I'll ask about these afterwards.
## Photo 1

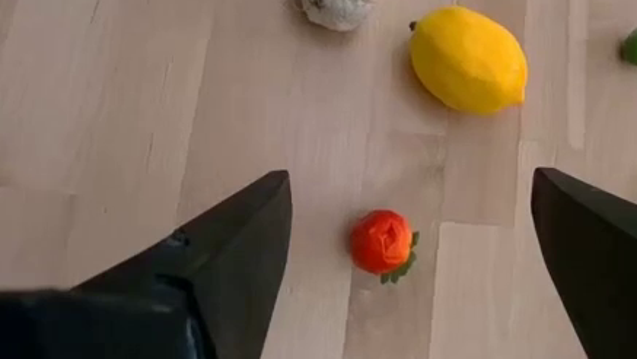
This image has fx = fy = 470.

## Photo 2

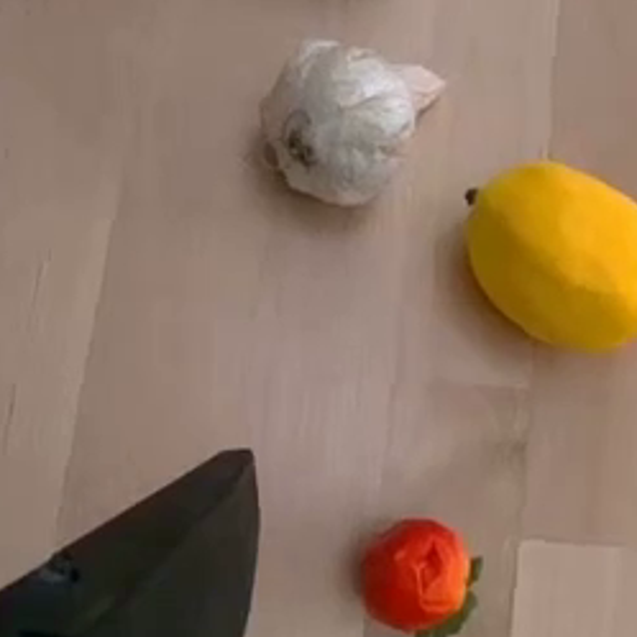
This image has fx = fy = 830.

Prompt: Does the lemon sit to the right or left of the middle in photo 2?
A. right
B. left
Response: A

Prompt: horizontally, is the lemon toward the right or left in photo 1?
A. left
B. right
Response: B

